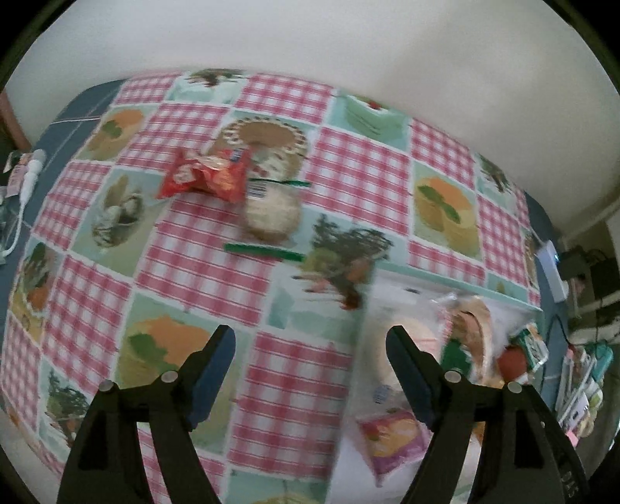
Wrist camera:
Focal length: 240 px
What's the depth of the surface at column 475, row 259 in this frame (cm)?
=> 24.1cm.
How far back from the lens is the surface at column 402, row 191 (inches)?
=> 9.9in.
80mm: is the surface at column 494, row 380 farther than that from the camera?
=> Yes.
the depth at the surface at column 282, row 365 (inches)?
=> 6.9in.
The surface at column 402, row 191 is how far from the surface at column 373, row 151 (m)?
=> 0.062m.
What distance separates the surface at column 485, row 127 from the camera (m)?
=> 0.270m.
